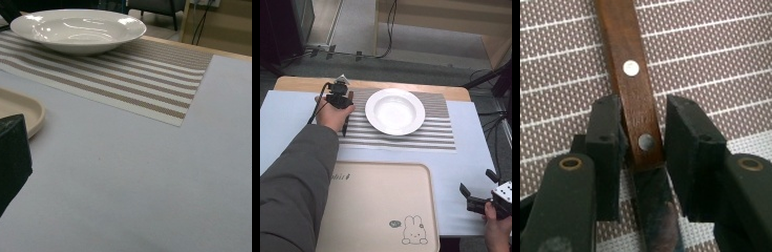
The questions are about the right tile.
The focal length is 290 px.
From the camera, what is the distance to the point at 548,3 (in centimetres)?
11.5

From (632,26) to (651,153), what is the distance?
0.146ft

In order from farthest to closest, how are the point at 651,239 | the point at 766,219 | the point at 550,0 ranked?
1. the point at 550,0
2. the point at 651,239
3. the point at 766,219

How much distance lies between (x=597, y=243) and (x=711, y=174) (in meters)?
0.052

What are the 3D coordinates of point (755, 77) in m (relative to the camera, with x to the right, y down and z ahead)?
(0.046, -0.021, 0.129)

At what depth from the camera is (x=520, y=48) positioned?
109mm

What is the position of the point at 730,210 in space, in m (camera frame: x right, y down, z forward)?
(0.020, 0.020, 0.072)

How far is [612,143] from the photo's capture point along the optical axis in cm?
7.3

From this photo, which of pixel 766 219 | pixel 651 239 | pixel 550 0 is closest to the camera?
pixel 766 219

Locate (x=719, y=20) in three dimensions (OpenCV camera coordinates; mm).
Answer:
(32, -47, 130)

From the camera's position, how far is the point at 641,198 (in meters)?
0.095

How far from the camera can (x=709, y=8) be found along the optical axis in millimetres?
131

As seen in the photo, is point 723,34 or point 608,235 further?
point 723,34

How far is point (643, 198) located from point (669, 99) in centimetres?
3.3

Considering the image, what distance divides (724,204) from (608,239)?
5.0cm

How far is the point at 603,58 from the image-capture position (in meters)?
0.116

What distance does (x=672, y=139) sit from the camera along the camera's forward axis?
0.300ft

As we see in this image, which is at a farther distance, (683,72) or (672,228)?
(683,72)

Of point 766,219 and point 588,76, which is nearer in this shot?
point 766,219

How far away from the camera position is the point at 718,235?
79mm

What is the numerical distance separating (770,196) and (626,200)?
49 millimetres

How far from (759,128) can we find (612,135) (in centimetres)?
7.4

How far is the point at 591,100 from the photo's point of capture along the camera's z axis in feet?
0.368
